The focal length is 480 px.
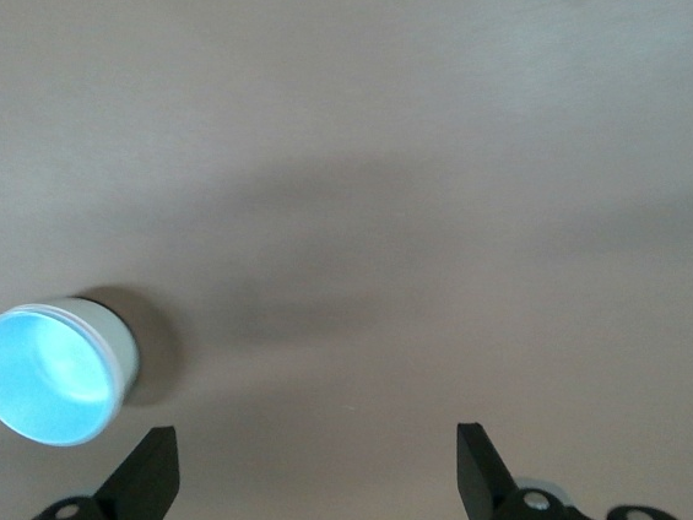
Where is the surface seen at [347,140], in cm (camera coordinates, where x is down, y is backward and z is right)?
(-8.8, -34.8, 0.1)

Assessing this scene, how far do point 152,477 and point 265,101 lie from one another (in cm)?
28.2

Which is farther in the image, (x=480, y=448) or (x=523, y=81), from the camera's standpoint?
(x=523, y=81)

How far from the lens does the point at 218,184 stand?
37.2cm

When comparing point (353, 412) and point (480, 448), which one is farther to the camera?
point (353, 412)

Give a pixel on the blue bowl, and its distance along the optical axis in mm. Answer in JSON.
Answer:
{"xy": [45, 372], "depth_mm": 399}

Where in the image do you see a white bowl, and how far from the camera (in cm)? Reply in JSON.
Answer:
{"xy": [122, 337], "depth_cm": 39.3}

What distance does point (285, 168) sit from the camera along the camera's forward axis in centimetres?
36.1

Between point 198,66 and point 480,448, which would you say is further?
point 198,66

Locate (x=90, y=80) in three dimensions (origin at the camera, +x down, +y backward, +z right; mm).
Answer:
(-140, -366, -199)

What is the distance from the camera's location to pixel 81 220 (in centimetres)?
39.6

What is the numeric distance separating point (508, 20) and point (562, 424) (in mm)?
309

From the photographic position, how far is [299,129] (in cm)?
35.2

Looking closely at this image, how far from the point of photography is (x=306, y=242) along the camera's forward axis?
374 mm

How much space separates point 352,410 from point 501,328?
0.472ft

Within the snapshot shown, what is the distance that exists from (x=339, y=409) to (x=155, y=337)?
17.2 cm

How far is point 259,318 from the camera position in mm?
398

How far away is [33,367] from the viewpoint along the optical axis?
1.292ft

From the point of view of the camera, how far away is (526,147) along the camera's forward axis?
0.33 meters
